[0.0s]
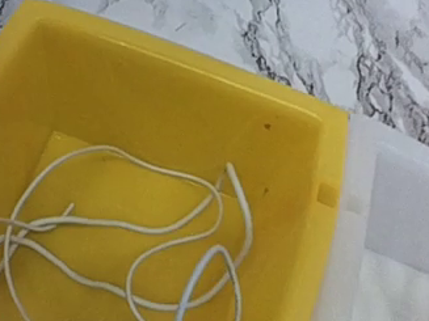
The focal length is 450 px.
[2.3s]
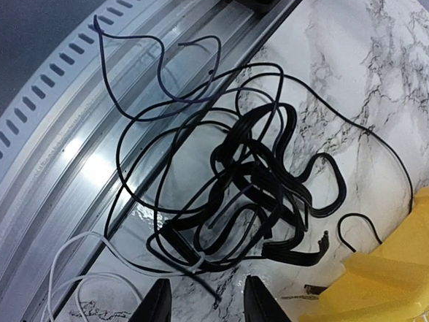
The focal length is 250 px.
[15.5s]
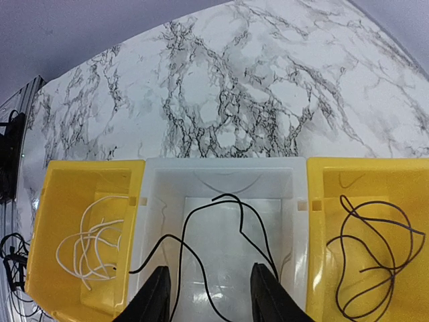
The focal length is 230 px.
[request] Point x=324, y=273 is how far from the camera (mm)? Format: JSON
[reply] {"result_mm": 118}
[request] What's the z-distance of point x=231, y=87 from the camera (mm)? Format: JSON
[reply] {"result_mm": 289}
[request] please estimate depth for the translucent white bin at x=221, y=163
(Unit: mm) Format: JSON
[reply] {"result_mm": 163}
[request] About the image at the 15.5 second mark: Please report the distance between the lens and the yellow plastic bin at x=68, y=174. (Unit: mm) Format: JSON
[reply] {"result_mm": 203}
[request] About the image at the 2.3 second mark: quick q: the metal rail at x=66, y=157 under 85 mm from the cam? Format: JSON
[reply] {"result": false}
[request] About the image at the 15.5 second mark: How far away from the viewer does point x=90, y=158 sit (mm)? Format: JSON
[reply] {"result_mm": 292}
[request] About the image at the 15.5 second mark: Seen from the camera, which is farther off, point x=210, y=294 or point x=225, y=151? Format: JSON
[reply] {"result": "point x=225, y=151"}
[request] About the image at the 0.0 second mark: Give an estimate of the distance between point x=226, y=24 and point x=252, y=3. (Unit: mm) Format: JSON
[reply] {"result_mm": 29}
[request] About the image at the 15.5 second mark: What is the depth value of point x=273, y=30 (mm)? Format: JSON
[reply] {"result_mm": 322}
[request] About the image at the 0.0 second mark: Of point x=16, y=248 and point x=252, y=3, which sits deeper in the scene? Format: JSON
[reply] {"result": "point x=252, y=3"}
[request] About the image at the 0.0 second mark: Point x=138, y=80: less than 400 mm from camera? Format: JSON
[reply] {"result": true}
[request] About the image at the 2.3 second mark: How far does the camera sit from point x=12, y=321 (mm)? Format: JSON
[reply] {"result_mm": 115}
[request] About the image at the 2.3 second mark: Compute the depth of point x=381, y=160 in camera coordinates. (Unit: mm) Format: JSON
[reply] {"result_mm": 168}
